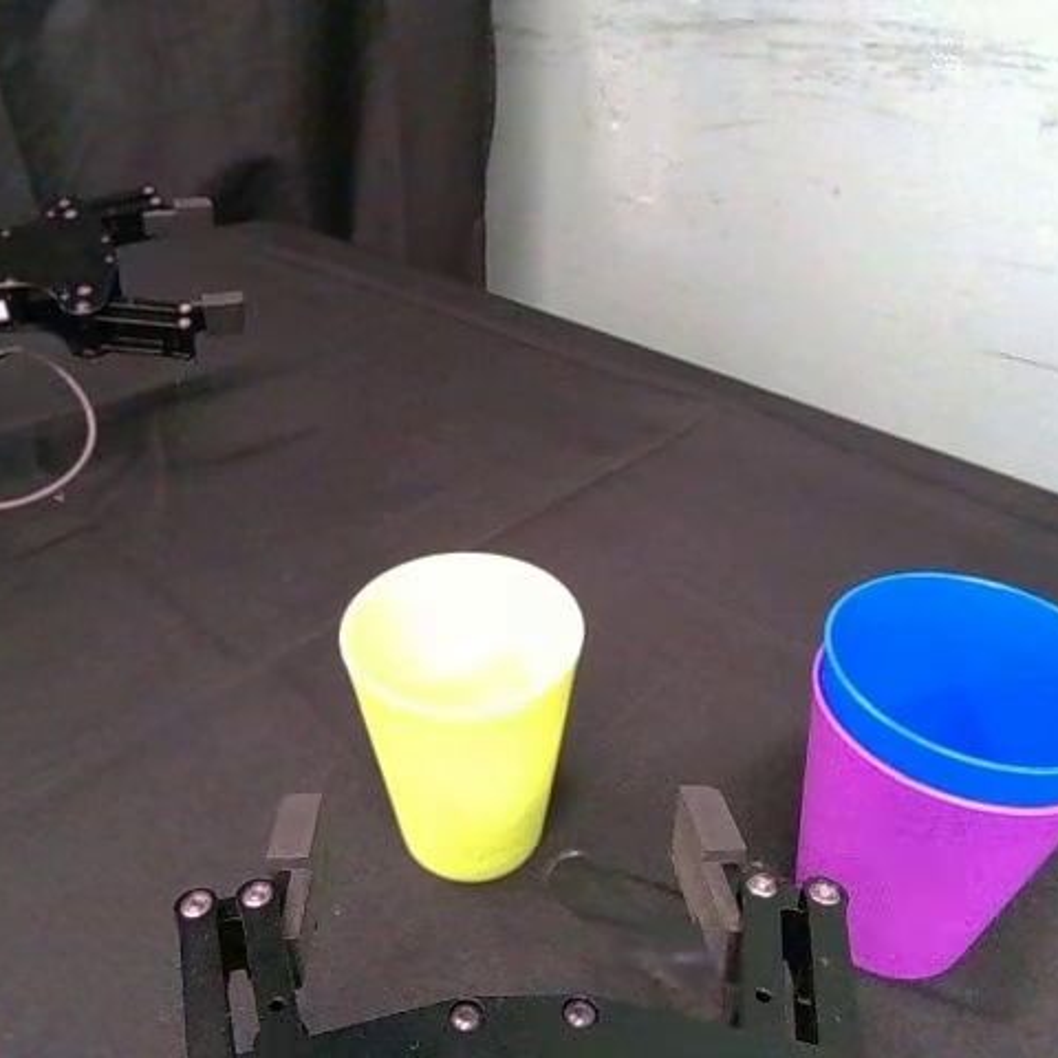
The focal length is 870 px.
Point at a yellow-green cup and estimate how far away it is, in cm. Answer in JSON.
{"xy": [459, 644], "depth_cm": 26.2}
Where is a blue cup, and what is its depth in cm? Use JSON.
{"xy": [968, 682], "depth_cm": 22.5}
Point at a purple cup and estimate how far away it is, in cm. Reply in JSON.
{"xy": [929, 865], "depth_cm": 19.1}
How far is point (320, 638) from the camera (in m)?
0.35
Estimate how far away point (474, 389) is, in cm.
53.1
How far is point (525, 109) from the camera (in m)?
0.92
